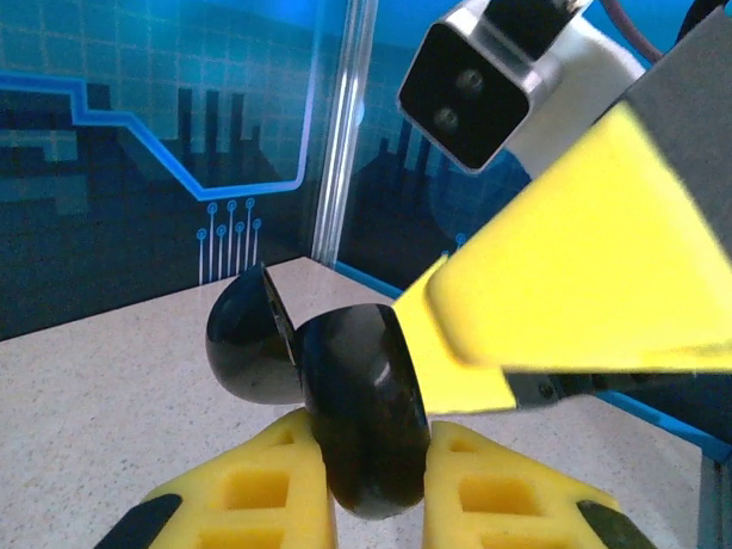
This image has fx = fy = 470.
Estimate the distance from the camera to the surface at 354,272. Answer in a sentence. From where the picture was taken, the surface at 354,272 is about 92.7 cm away.
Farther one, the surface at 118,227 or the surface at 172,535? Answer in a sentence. Seen from the camera, of the surface at 118,227 and the surface at 172,535 the further one is the surface at 118,227.
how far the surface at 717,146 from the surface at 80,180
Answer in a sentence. The surface at 80,180 lies at a distance from the surface at 717,146 of about 63.2 cm.
